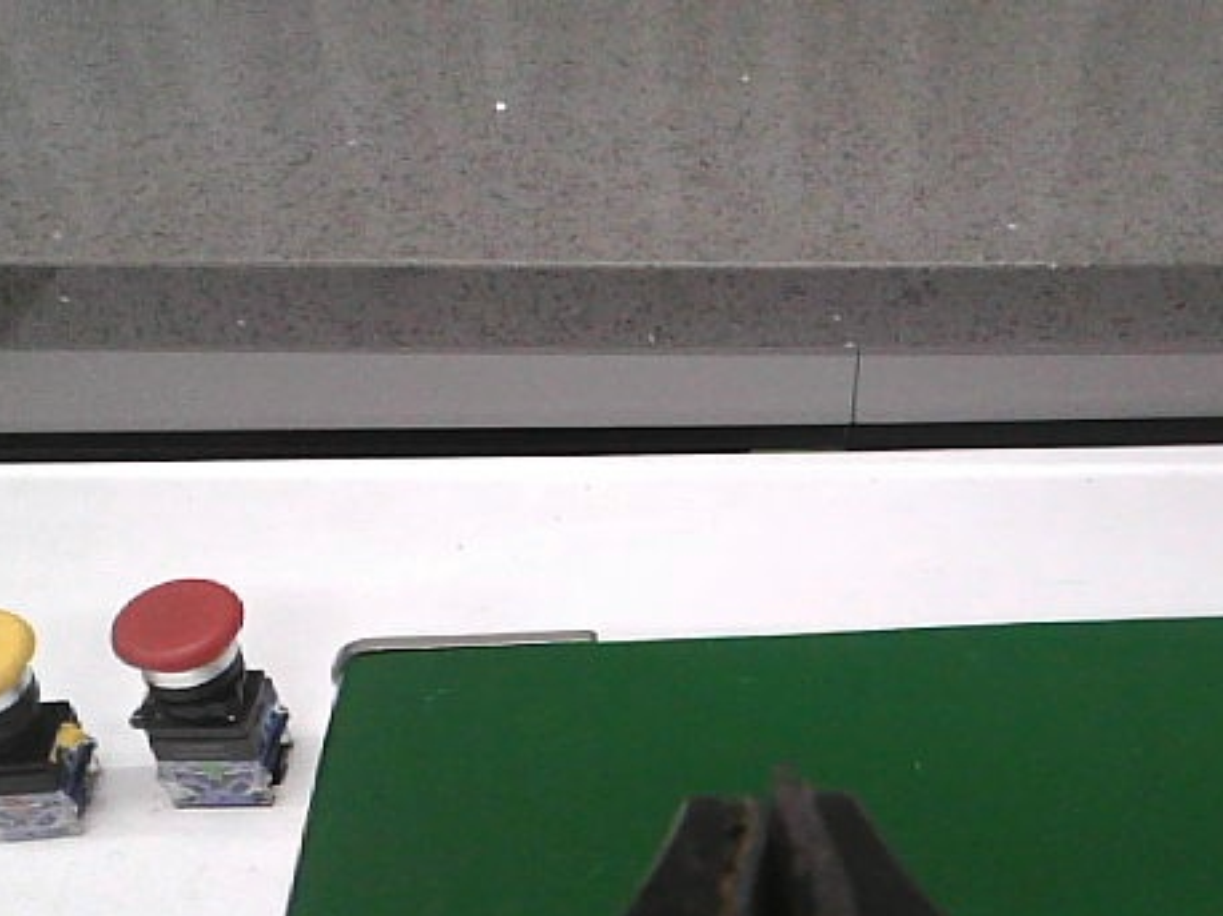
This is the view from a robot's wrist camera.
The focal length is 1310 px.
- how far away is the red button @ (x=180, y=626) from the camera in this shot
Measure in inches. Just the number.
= 15.9
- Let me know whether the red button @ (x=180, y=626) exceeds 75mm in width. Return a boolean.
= false
